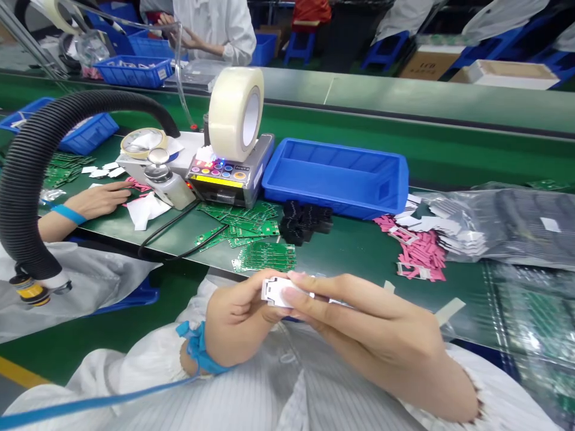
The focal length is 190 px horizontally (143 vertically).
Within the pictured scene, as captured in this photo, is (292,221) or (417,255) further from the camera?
(417,255)

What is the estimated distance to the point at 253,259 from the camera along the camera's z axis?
327 millimetres

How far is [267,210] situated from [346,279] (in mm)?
262

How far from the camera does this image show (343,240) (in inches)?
15.77

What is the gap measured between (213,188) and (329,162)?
0.290 metres

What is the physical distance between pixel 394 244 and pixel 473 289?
141mm

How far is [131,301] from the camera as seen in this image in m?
0.727

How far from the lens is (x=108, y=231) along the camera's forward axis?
11.99 inches

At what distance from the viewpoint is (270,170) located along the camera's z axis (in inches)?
14.64

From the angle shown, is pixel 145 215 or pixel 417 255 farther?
pixel 417 255

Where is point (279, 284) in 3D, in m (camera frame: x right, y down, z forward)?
(-0.008, 0.074, 0.156)

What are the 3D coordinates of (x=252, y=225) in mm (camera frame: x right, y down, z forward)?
(-68, 25, 352)

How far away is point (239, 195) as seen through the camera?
0.998ft

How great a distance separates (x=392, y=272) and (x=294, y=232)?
190 millimetres

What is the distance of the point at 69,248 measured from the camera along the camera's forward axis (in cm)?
26.9

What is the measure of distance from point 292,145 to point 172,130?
25.4 cm

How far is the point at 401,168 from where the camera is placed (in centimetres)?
42.1

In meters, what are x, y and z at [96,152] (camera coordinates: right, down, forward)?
(-0.524, -0.236, 0.395)

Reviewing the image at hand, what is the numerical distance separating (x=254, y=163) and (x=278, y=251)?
203 millimetres

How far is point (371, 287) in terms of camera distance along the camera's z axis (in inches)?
5.85
